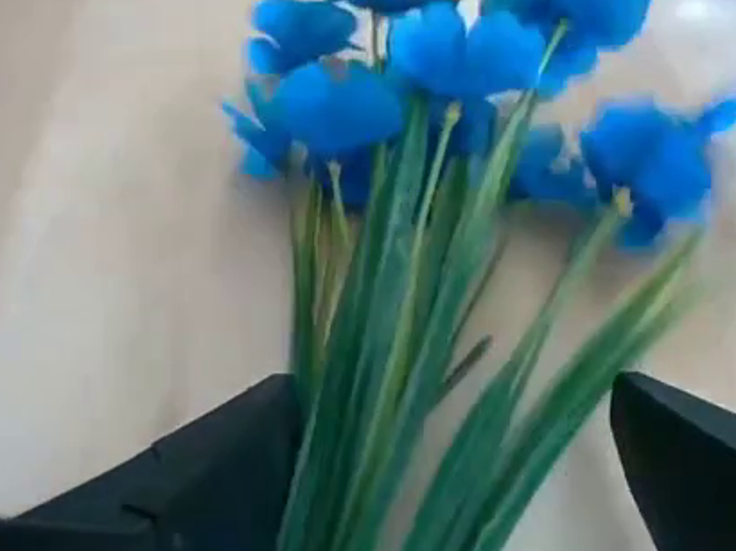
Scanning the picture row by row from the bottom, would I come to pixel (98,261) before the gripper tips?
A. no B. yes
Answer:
A. no
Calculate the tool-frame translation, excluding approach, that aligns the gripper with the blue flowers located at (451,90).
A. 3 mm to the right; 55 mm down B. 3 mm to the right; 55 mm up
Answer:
B. 3 mm to the right; 55 mm up
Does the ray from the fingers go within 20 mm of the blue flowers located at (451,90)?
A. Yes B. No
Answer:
B. No
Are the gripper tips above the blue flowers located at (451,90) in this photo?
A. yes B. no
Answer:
B. no
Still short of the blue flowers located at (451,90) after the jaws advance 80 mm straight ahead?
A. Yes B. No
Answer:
B. No
